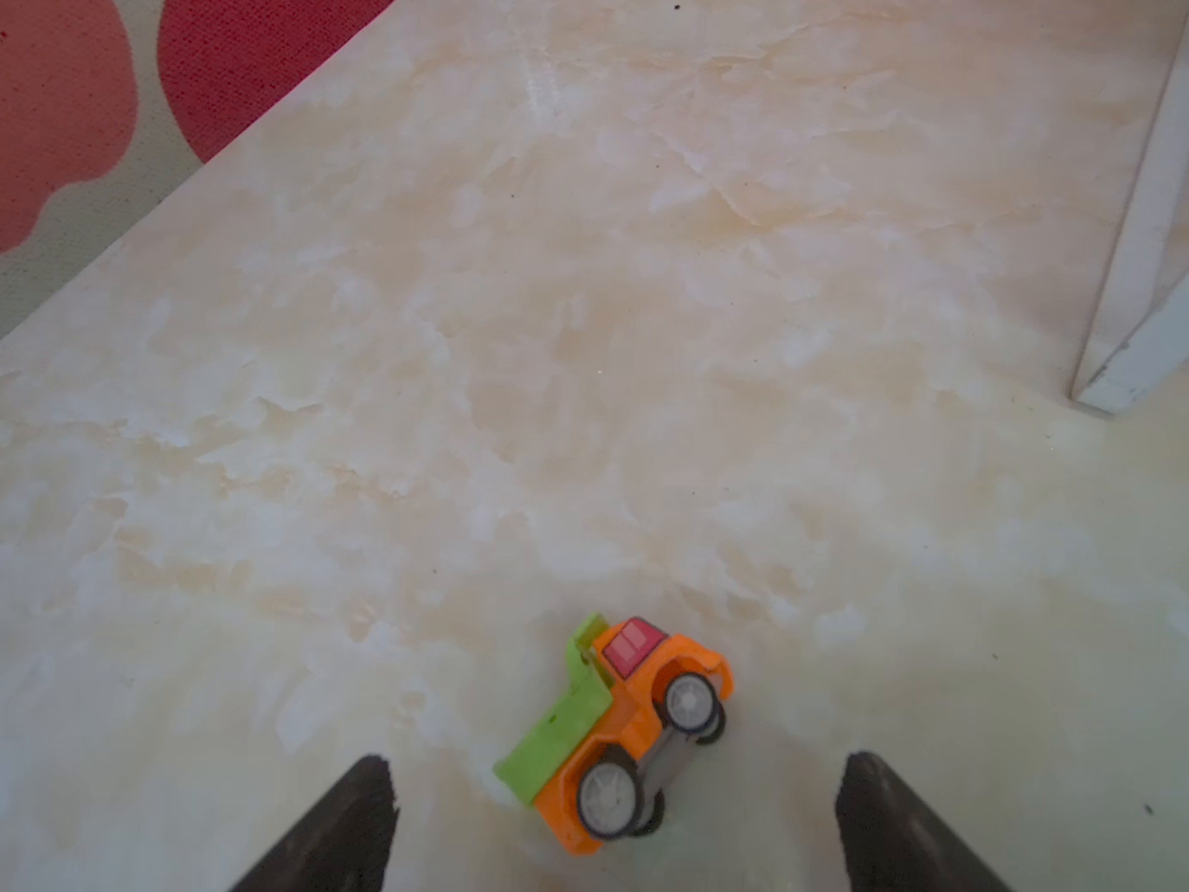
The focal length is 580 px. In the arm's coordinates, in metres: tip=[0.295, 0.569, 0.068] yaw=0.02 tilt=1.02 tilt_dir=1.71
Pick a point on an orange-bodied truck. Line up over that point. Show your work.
Orange-bodied truck: at (593, 765)
Where the gripper would land: (627, 791)
Error right in the picture ≈ -0.007 m
Error up in the picture ≈ 0.004 m
Picture right, in the arm's axes = (cos(yaw), sin(yaw)) = (cos(0.02), sin(0.02)) = (1.000, 0.020)
Picture up, in the arm's axes = (-sin(yaw), cos(yaw)) = (-0.020, 1.000)
Move = error right × picture right + error up × picture up = -0.007 × (1.000, 0.020) + 0.004 × (-0.020, 1.000) = (-0.007, 0.004) m
Goal = tip + move = (0.295, 0.569) + (-0.007, 0.004) = (0.288, 0.573) m
Length of the move = √((-0.007)² + 0.004²) = 0.008 m
Lined up before the move (within 0.02 m)? 0.008 < 0.02, so yes
